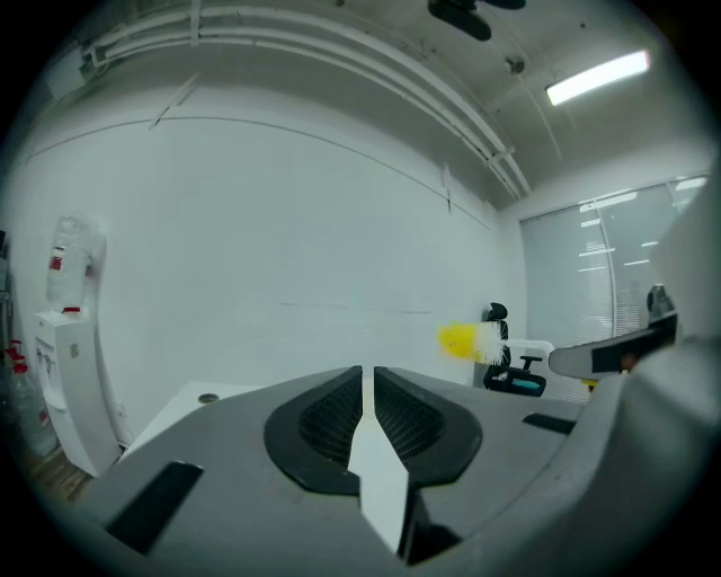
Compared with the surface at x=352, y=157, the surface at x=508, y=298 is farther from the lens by 0.930 m.
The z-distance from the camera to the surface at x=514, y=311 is 1.864 m.
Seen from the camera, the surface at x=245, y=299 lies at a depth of 0.692 m.
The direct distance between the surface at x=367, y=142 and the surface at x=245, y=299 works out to 1.370 m.
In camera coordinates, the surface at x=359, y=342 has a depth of 0.937 m.
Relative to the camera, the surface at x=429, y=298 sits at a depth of 1.217 m.
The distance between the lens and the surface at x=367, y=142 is 1.093 m.
